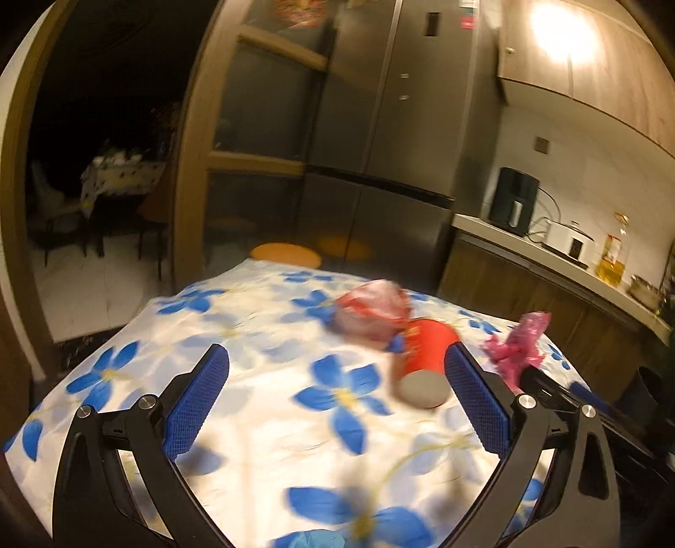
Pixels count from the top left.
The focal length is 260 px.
Query: If you measured from the camera, would the red plastic bag at x=376, y=311 or the red paper cup at x=422, y=383 be closer? Use a full sentence.
Result: Looking at the red plastic bag at x=376, y=311 and the red paper cup at x=422, y=383, the camera sits closer to the red paper cup.
Query: What's the actual width across the red plastic bag at x=376, y=311? Use a full sentence.
Result: The real-world width of the red plastic bag at x=376, y=311 is close to 8.7 cm.
Query: What's the as-the-crow-flies distance from the red paper cup at x=422, y=383 to the red plastic bag at x=376, y=311? Use a full sentence.
Result: The estimated distance from the red plastic bag at x=376, y=311 to the red paper cup at x=422, y=383 is 10.6 cm.
